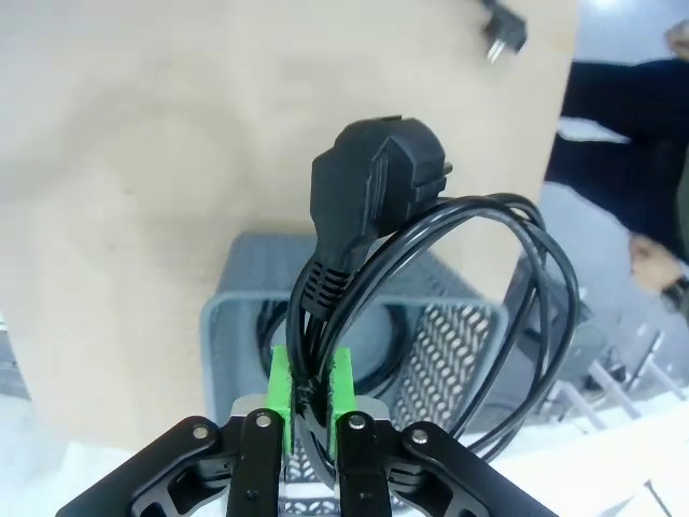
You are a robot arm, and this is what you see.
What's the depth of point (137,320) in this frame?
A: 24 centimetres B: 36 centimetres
B: 36 centimetres

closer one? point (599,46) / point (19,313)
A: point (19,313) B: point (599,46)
A: point (19,313)

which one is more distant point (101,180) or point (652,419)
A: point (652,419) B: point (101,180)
A: point (652,419)

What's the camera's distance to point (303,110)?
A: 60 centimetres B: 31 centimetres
B: 31 centimetres

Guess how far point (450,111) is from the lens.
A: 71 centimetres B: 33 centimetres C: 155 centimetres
B: 33 centimetres

